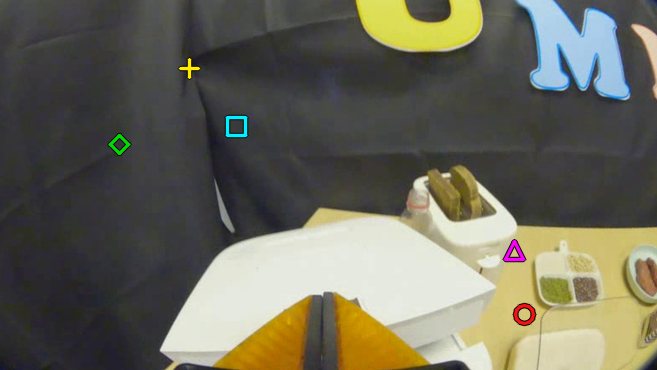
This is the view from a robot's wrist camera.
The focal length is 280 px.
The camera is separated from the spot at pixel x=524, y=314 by 336 millimetres.
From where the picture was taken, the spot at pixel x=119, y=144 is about 566 millimetres away.
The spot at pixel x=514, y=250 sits 502 millimetres from the camera.
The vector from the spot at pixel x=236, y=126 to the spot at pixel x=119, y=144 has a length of 373 millimetres.
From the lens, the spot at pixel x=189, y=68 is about 739 millimetres away.
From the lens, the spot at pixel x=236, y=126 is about 805 millimetres away.
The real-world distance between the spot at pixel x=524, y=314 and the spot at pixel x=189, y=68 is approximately 1156 millimetres.
